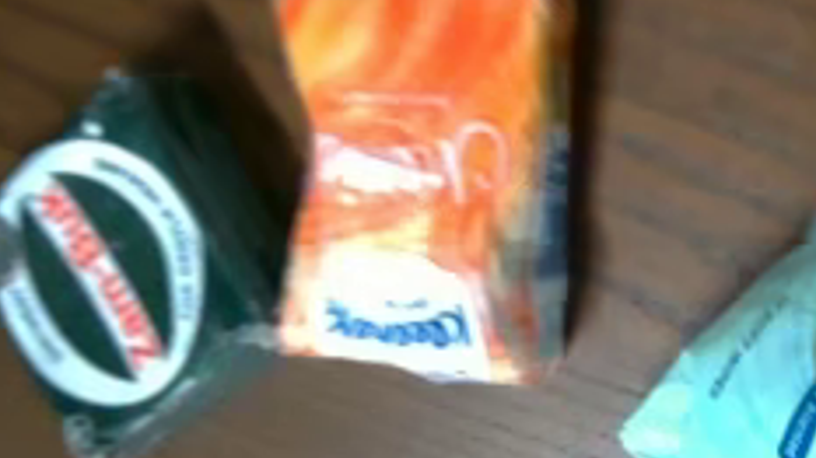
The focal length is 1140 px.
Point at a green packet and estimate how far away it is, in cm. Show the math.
Position in the image: (120, 246)
Edges: (55, 141), (212, 398)
Size in the image = √((212 - 55)² + (398 - 141)²) = 301 px
Physical size ≈ 6.0 cm
Distance from the camera = focal length × physical size / size in the image = 1140 × 6.0 / 301 = 22.7 cm
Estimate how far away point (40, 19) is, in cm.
25.4
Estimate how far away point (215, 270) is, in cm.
22.2
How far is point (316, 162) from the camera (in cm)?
19.8
